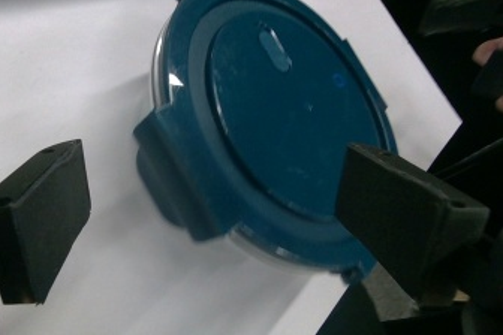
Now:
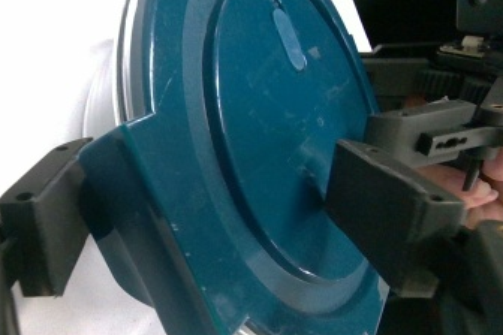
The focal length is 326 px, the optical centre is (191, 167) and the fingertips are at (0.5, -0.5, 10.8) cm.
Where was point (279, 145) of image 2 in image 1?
[271, 121]
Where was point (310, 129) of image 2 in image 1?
[302, 111]
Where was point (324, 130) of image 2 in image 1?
[316, 112]
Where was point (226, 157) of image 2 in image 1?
[222, 130]
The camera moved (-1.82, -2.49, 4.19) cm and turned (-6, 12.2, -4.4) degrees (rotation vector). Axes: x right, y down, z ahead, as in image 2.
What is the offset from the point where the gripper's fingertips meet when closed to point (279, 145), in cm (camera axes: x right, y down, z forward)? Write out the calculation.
Same point in image 1: (271, 121)
Lens distortion: small
Without the rotation = (271, 121) rotated by (6, -12.2, 4.4) degrees = (205, 91)
Shift in x = 205 - 279 = -74 px
Pixels from centre = 205 - 191 = 14 px
Depth = (focal length * move right - pixels from centre * move ahead) / shift = (326 * (-1.82) - 14 * 4.19) / (-74) = (-593.32 - 58.66) / (-74) = -651.98 / (-74) = 8.8 cm
Right of the camera = (x - centre x) * depth / focal length = (279 - 191) * 8.8 / 326 = 2.4 cm
Down from the camera = (y - centre y) * depth / focal length = (145 - 167) * 8.8 / 326 = -0.6 cm
Offset = (right, down, depth) - fingertips = (2.4, -0.6, 8.8) - (0.5, -0.5, 10.8) = (1.9, -0.1, -2.0) cm
Would closing now pinch that exact spot? yes
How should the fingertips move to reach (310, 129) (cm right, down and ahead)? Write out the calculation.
Same point in image 1: (302, 111)
Lens distortion: small
Without the rotation = (302, 111) rotated by (6, -12.2, 4.4) degrees = (235, 85)
Shift in x = 235 - 310 = -75 px
Pixels from centre = 235 - 191 = 44 px
Depth = (focal length * move right - pixels from centre * move ahead) / shift = (326 * (-1.82) - 44 * 4.19) / (-75) = (-593.32 - 184.36) / (-75) = -777.68 / (-75) = 10.4 cm
Right of the camera = (x - centre x) * depth / focal length = (310 - 191) * 10.4 / 326 = 3.8 cm
Down from the camera = (y - centre y) * depth / focal length = (129 - 167) * 10.4 / 326 = -1.2 cm
Offset = (right, down, depth) - fingertips = (3.8, -1.2, 10.4) - (0.5, -0.5, 10.8) = (3.3, -0.7, -0.4) cm
Would closing now pinch that exact spot? maybe
